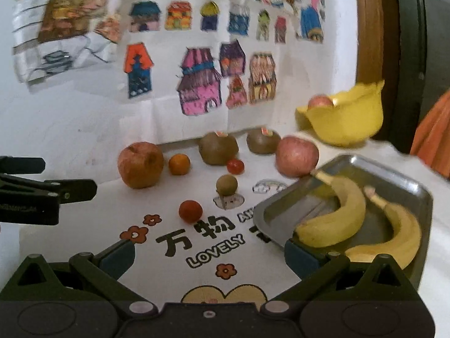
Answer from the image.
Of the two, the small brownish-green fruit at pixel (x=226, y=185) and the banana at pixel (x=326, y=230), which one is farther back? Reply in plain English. As for the small brownish-green fruit at pixel (x=226, y=185) and the banana at pixel (x=326, y=230), the farther away is the small brownish-green fruit.
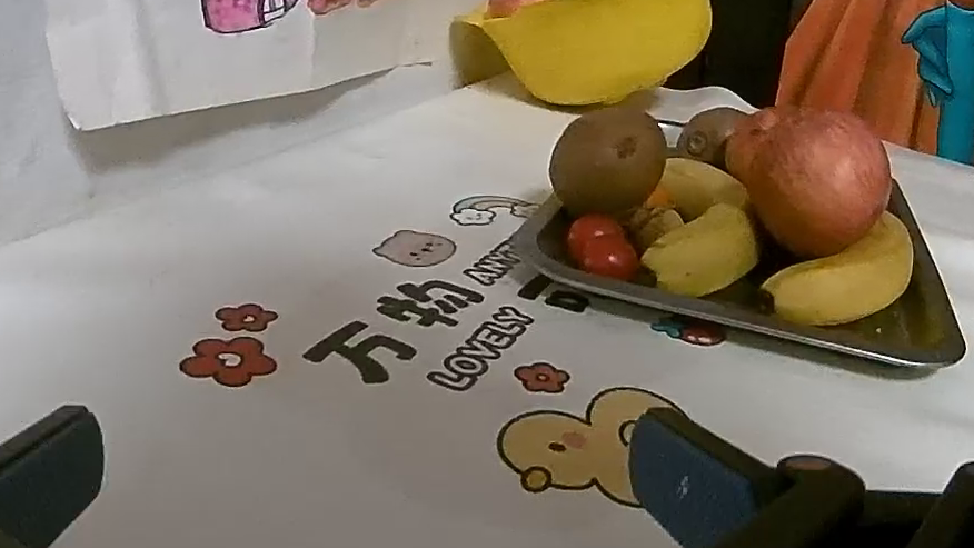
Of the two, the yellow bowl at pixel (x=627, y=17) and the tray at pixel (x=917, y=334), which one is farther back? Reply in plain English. As for the yellow bowl at pixel (x=627, y=17) and the tray at pixel (x=917, y=334), the farther away is the yellow bowl.
